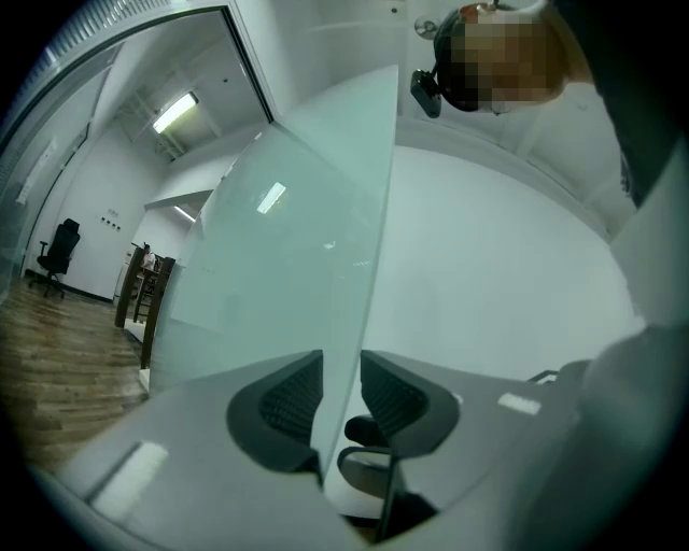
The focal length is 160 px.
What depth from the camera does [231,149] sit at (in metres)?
1.501
